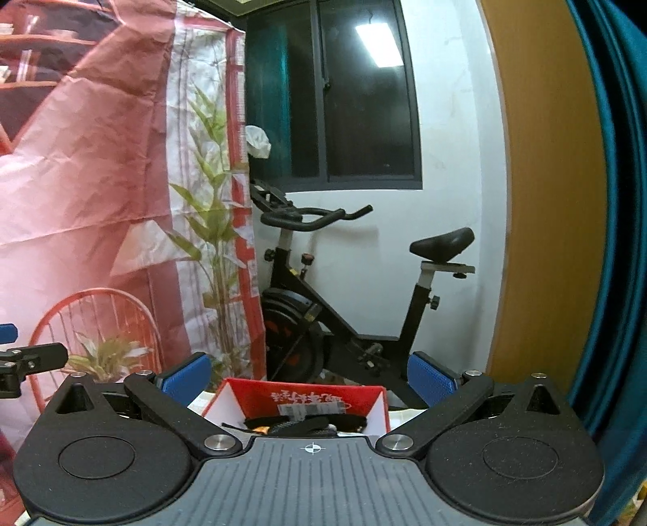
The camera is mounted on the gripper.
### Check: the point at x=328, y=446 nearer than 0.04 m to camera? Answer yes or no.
no

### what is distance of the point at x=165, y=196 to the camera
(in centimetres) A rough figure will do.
roughly 75 cm

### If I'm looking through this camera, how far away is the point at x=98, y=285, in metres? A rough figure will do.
roughly 0.58 m

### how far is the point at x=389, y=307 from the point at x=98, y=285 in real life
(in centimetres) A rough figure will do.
roughly 121 cm

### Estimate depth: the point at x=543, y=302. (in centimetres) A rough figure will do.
roughly 60 cm

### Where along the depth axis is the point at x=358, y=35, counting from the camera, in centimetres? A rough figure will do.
roughly 121 cm

